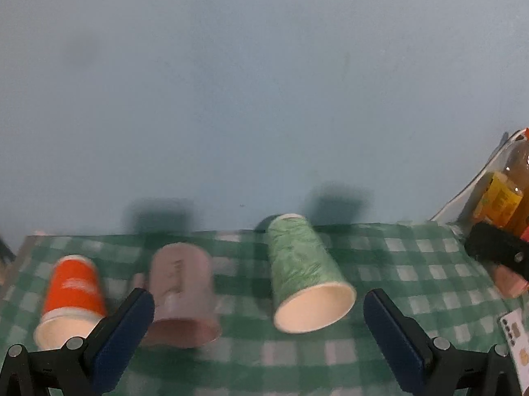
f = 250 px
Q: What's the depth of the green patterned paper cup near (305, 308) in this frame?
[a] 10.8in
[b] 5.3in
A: a
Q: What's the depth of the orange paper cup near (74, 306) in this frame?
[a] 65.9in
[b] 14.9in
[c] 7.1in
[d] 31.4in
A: c
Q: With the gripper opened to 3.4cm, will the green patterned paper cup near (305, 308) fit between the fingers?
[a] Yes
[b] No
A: b
